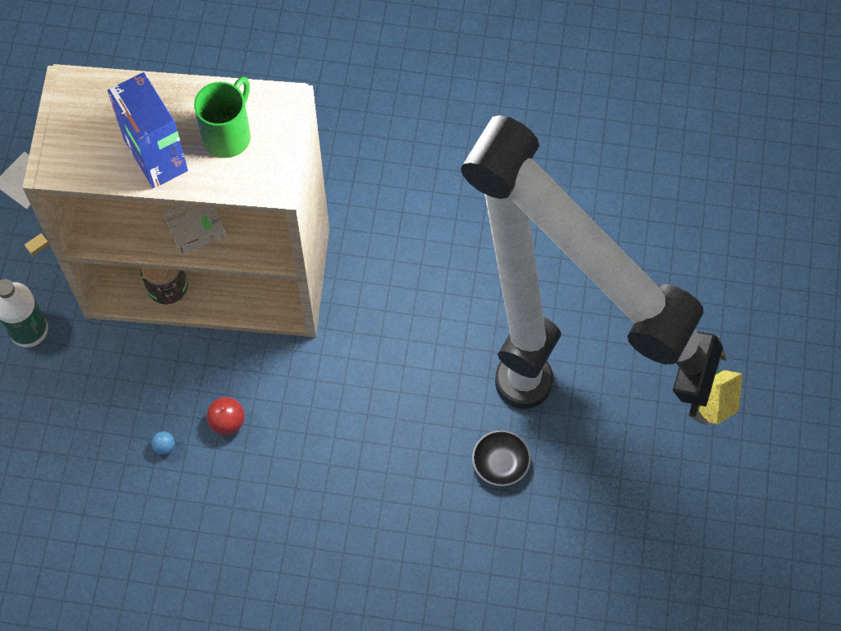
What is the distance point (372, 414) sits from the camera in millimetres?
2879

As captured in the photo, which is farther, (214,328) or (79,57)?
(79,57)

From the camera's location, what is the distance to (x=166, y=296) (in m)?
2.905

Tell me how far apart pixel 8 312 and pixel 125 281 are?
0.789 feet

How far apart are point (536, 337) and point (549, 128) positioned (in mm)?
596

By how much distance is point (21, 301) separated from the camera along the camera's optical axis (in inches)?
110.37

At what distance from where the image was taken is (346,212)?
3.035 m

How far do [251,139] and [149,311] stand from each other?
54.5 cm

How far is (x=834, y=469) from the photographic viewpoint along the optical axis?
283.8 centimetres

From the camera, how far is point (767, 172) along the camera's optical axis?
3.067 meters

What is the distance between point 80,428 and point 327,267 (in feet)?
1.727

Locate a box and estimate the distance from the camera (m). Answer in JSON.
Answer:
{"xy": [148, 130], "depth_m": 2.351}

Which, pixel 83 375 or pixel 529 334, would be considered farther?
pixel 83 375

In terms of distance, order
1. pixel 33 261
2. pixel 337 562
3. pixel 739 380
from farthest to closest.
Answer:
pixel 33 261, pixel 337 562, pixel 739 380

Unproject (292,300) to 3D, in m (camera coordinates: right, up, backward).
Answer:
(-0.230, 0.027, -2.947)

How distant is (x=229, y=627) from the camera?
8.960 ft

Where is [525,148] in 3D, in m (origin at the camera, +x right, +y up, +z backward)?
(0.141, 0.225, -2.203)

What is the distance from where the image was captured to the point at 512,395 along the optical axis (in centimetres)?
285.5

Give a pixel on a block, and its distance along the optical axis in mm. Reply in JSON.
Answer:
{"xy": [37, 244], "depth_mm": 2993}
